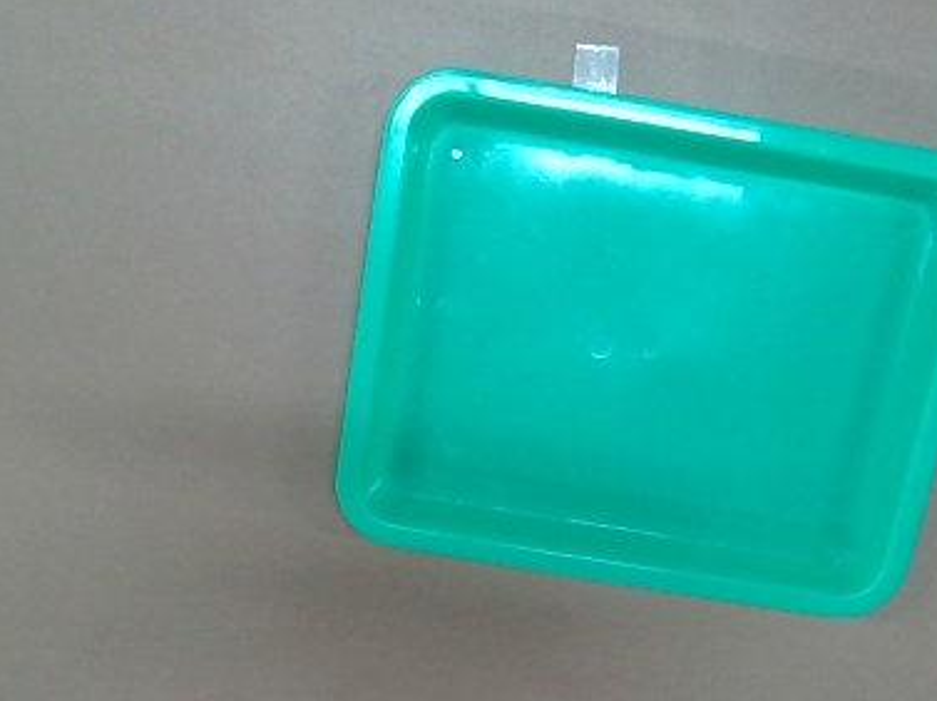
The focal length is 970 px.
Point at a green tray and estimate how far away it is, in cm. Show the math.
Pixel: (659, 351)
Endpoints: (624, 582), (702, 114)
Apparent span = √((702 − 624)² + (582 − 114)²) = 474 px
True span ≈ 26.2 cm
Depth = focal length × true span / apparent span = 970 × 26.2 / 474 = 53.6 cm
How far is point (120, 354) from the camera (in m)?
0.566
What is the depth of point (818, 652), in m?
0.595
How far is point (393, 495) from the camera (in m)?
0.571
